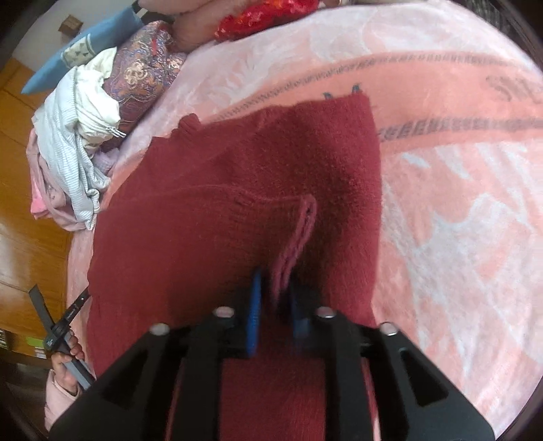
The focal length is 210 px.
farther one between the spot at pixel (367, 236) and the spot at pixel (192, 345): The spot at pixel (367, 236).
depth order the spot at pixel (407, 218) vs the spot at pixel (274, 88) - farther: The spot at pixel (274, 88).
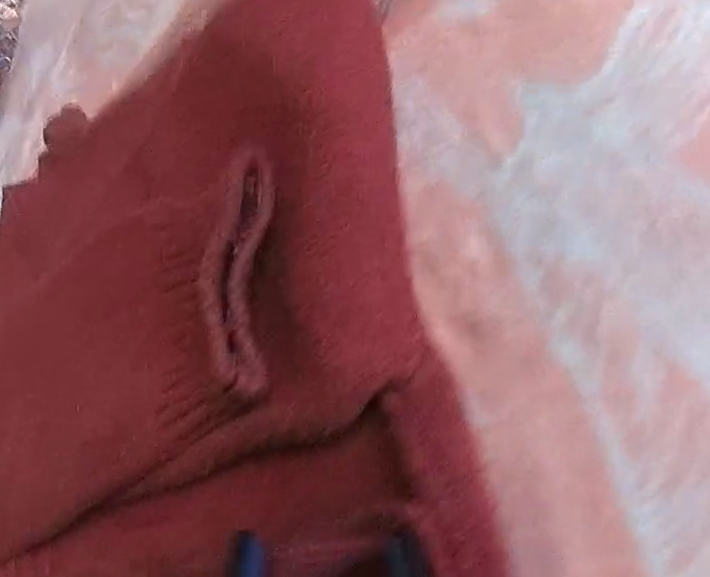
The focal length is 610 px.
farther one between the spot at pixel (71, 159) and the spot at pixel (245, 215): The spot at pixel (71, 159).
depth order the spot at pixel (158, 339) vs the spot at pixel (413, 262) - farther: The spot at pixel (158, 339).
